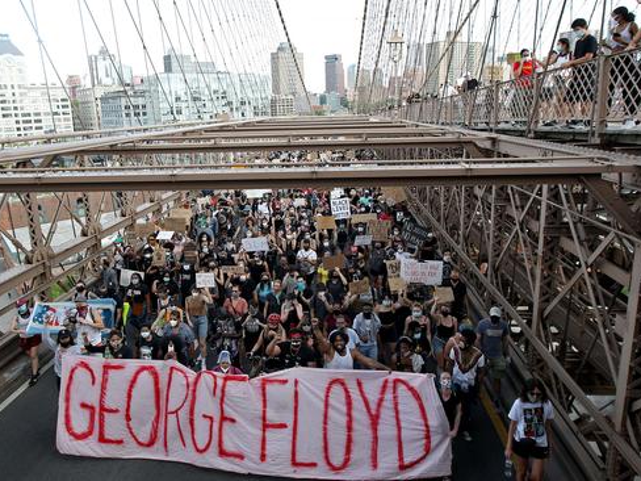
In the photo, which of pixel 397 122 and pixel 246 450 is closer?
pixel 246 450

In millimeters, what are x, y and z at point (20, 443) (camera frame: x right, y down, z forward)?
(-3574, 2417, 6697)

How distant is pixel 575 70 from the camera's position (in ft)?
22.6

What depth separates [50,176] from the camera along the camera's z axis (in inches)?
211

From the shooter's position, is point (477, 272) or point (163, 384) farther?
point (477, 272)

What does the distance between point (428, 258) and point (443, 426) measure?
6.80m

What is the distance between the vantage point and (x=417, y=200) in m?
21.1

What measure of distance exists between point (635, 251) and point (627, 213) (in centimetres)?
33

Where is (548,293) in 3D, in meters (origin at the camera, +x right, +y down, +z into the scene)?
(2.83, 0.66, 7.28)

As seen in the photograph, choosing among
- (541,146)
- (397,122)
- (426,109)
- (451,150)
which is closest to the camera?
(541,146)

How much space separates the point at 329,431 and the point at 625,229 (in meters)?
3.44

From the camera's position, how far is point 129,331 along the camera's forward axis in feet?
34.5

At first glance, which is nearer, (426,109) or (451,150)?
(451,150)

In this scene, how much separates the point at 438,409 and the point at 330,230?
10591mm

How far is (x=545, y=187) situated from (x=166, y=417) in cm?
501

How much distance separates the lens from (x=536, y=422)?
557 centimetres

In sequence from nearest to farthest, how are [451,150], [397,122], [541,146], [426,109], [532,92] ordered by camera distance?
[541,146]
[532,92]
[451,150]
[397,122]
[426,109]

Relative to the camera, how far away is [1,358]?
28.6 ft

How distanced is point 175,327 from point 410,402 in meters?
3.36

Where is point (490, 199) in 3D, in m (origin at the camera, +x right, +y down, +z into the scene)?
(2.85, -0.70, 9.77)

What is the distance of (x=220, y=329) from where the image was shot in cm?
848

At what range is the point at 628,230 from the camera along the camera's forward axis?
4.73 meters

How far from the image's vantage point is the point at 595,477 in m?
5.30
